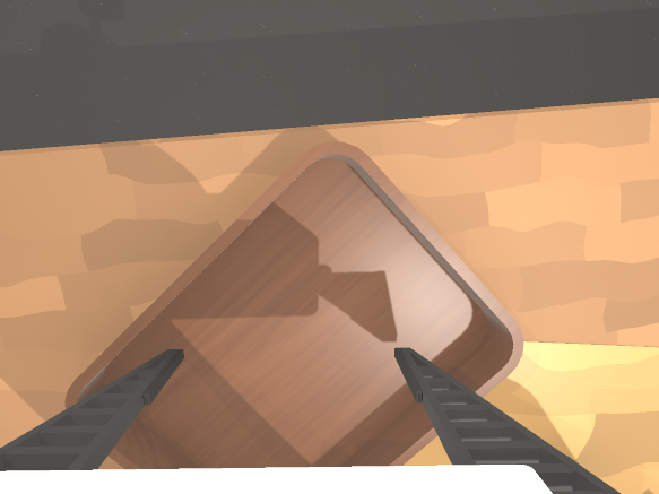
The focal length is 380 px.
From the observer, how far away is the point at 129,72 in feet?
2.689

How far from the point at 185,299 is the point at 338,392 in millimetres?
83

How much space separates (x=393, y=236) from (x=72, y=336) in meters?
0.152

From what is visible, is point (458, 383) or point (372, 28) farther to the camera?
point (372, 28)

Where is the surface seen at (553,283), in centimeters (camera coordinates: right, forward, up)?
(10.5, 18.2, -1.7)

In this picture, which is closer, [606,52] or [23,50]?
[23,50]

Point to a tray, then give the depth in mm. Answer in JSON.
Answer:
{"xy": [308, 330], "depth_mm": 173}

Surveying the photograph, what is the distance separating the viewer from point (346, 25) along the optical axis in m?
0.839

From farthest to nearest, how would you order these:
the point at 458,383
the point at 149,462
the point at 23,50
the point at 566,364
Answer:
1. the point at 23,50
2. the point at 566,364
3. the point at 149,462
4. the point at 458,383

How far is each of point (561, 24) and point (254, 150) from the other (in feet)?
3.314

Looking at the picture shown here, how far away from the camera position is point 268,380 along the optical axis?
17.5 centimetres

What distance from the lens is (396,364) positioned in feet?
0.587

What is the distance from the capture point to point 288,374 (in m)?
0.176

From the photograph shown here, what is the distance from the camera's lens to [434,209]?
171mm

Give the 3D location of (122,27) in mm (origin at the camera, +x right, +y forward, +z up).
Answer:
(-441, 804, 466)

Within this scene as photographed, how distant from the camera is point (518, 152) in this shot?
0.169 m

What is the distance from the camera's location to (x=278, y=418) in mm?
179

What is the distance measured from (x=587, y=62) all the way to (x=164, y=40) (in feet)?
3.109
